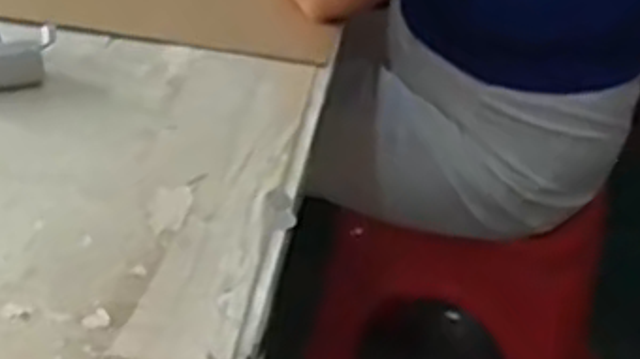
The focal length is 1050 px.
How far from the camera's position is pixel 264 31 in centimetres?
90.3

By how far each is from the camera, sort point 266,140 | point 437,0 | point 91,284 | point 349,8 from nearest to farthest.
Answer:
point 91,284 < point 266,140 < point 349,8 < point 437,0

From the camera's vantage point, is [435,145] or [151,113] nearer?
[151,113]

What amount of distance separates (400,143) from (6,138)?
17.38 inches

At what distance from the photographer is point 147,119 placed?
763 millimetres

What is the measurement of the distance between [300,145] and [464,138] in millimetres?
332

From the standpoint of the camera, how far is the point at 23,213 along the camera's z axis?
0.666 meters

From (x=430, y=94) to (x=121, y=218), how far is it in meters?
0.478

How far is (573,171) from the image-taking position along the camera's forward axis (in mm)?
1073

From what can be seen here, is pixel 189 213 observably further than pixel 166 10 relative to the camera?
No

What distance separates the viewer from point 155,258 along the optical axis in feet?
2.098

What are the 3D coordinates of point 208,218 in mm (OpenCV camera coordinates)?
(-72, 25, 676)

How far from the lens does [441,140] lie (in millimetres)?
1056

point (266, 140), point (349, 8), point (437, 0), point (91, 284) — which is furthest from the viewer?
point (437, 0)

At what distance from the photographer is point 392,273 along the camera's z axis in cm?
124.7

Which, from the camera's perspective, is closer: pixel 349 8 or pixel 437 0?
pixel 349 8

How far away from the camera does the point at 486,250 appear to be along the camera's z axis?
1.191 metres

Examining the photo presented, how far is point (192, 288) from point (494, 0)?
0.500 meters

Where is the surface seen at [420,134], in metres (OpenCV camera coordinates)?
(0.100, -0.045, 1.055)

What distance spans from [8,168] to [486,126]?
511mm

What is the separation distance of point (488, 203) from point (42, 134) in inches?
19.64

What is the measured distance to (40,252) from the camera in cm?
63.5

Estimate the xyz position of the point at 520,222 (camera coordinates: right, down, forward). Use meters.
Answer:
(0.206, 0.045, 1.098)
